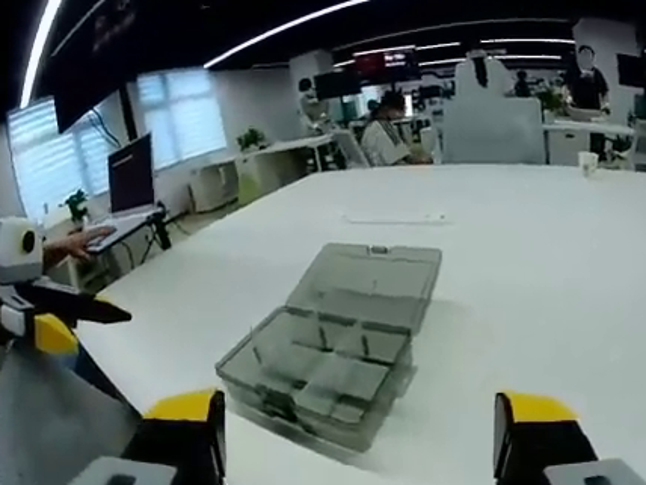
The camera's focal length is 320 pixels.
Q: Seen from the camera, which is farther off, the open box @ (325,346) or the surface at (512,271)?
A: the surface at (512,271)
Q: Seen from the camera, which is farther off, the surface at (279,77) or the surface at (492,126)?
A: the surface at (279,77)
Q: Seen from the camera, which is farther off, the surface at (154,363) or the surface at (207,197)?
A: the surface at (207,197)
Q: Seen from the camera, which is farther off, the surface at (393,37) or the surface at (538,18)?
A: the surface at (393,37)
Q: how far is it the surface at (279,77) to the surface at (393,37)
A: 2.46 m
